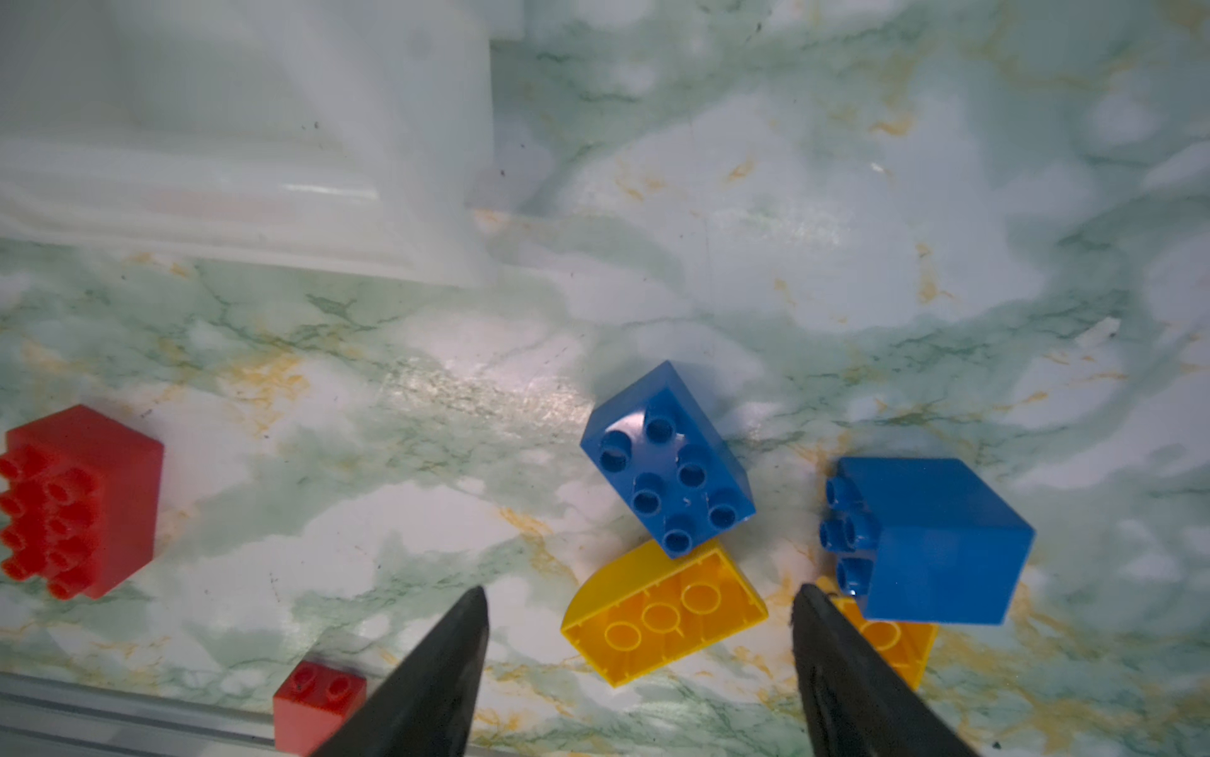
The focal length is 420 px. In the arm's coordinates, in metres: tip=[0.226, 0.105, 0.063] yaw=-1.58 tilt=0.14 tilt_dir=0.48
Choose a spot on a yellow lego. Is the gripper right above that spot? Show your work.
Yellow lego: pixel (653, 608)
Where the gripper would land: (640, 510)
Gap right in the image ~ 0.003 m
Gap up in the image ~ -0.042 m
Image right, in the arm's axes = (cos(yaw), sin(yaw)) = (cos(-1.58), sin(-1.58)) = (-0.009, -1.000)
Image up, in the arm's axes = (-sin(yaw), cos(yaw)) = (1.000, -0.009)
Move = gap right * image right + gap up * image up = 0.003 * (-0.009, -1.000) + (-0.042) * (1.000, -0.009) = (-0.042, -0.003) m
Target = tip + move = (0.226, 0.105) + (-0.042, -0.003) = (0.184, 0.102) m
Length of the move = sqrt((-0.042)**2 + (-0.003)**2) = 0.042 m
Lined up (within 0.02 m)? 0.042 >= 0.02, so no
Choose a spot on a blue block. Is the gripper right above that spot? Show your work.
Blue block: pixel (930, 542)
Where the gripper would land: (640, 510)
Gap right in the image ~ 0.076 m
Gap up in the image ~ 0.001 m
Image right, in the arm's axes = (cos(yaw), sin(yaw)) = (cos(-1.58), sin(-1.58)) = (-0.009, -1.000)
Image up, in the arm's axes = (-sin(yaw), cos(yaw)) = (1.000, -0.009)
Move = gap right * image right + gap up * image up = 0.076 * (-0.009, -1.000) + 0.001 * (1.000, -0.009) = (0.000, -0.076) m
Target = tip + move = (0.226, 0.105) + (0.000, -0.076) = (0.226, 0.029) m
Length of the move = sqrt(0.000**2 + (-0.076)**2) = 0.076 m
Lined up (within 0.02 m)? 0.076 >= 0.02, so no
